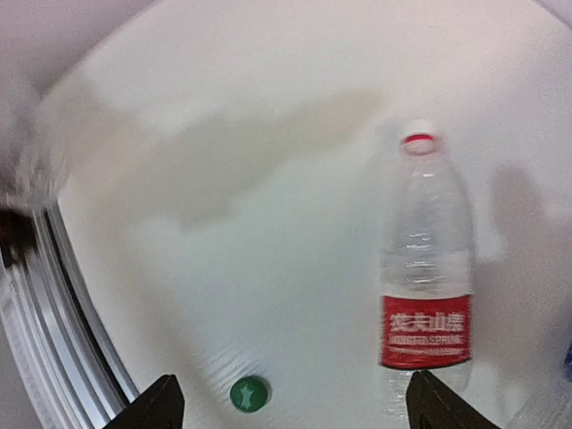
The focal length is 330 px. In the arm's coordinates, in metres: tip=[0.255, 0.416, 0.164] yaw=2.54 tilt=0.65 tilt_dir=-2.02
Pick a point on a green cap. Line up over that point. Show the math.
Green cap: at (249, 394)
Where the gripper would land: (317, 332)
Gap right in the image ≈ -0.052 m
Gap up in the image ≈ -0.048 m
Image right, in the arm's axes = (cos(yaw), sin(yaw)) = (cos(2.54), sin(2.54)) = (-0.824, 0.566)
Image up, in the arm's axes = (-sin(yaw), cos(yaw)) = (-0.566, -0.824)
Move = gap right · image right + gap up · image up = -0.052 · (-0.824, 0.566) + (-0.048) · (-0.566, -0.824) = (0.070, 0.010) m
Goal = tip + move = (0.255, 0.416) + (0.070, 0.010) = (0.325, 0.426) m
Length of the move = √(0.070² + 0.010²) = 0.071 m
Lined up to begin with (within 0.02 m)? 0.071 ≥ 0.02, so no
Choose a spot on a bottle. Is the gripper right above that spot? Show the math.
Bottle: at (428, 251)
Where the gripper would land: (317, 332)
Gap right in the image ≈ 0.090 m
Gap up in the image ≈ 0.059 m
Image right, in the arm's axes = (cos(yaw), sin(yaw)) = (cos(2.54), sin(2.54)) = (-0.824, 0.566)
Image up, in the arm's axes = (-sin(yaw), cos(yaw)) = (-0.566, -0.824)
Move = gap right · image right + gap up · image up = 0.090 · (-0.824, 0.566) + 0.059 · (-0.566, -0.824) = (-0.108, 0.002) m
Goal = tip + move = (0.255, 0.416) + (-0.108, 0.002) = (0.147, 0.418) m
Length of the move = √((-0.108)² + 0.002²) = 0.108 m
Lined up (within 0.02 m)? 0.108 ≥ 0.02, so no
